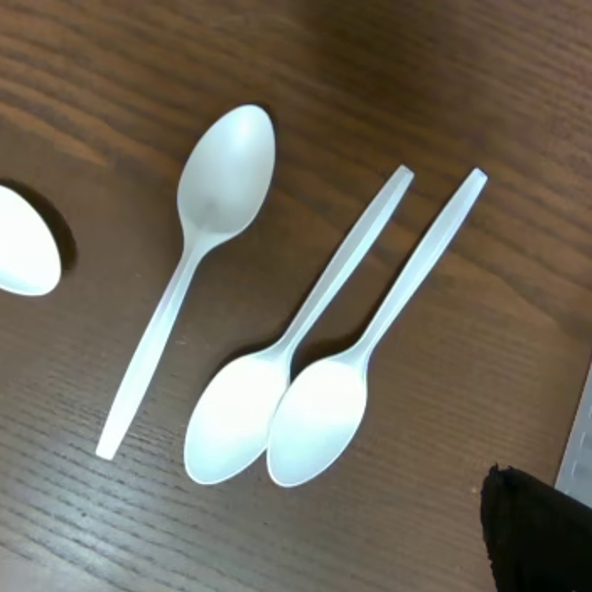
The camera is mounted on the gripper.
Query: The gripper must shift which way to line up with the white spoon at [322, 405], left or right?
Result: right
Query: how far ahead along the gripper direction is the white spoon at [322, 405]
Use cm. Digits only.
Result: 12.5
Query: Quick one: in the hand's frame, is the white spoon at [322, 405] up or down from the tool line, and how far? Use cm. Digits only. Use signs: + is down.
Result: 7.3
